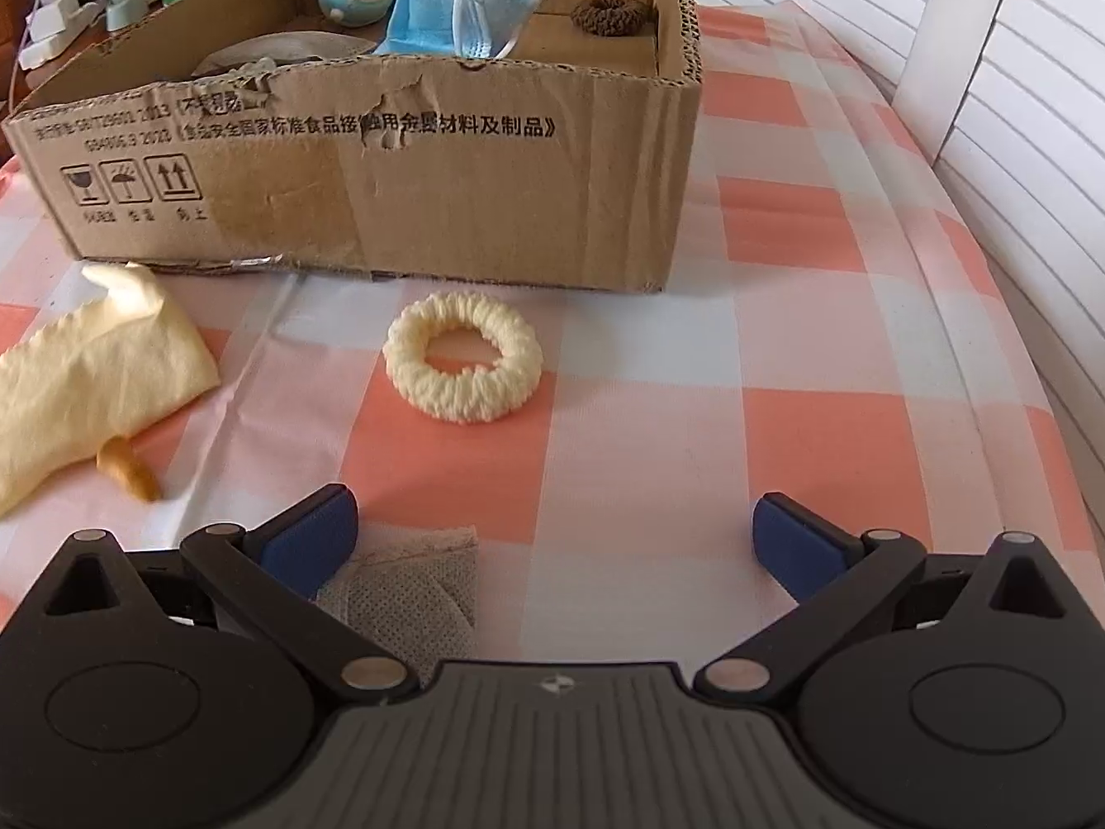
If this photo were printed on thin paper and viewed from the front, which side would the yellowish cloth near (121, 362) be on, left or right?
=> Left.
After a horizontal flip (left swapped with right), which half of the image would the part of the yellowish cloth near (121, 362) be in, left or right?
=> Right.
